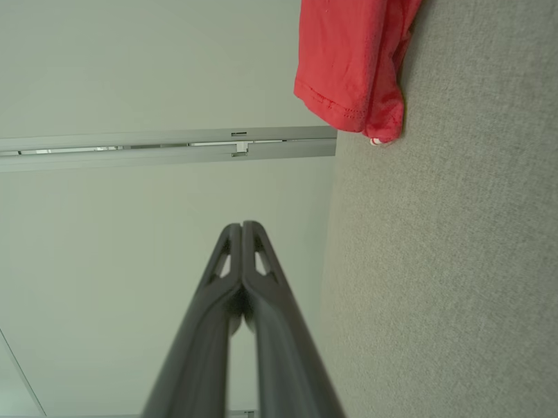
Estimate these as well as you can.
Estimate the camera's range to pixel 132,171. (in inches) 24.6 inches.
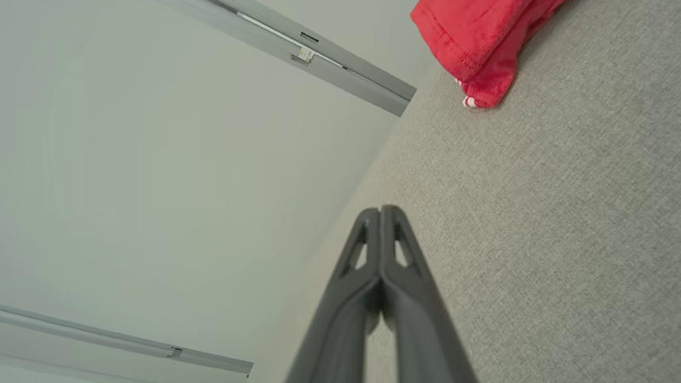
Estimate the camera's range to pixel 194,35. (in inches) 24.5 inches.
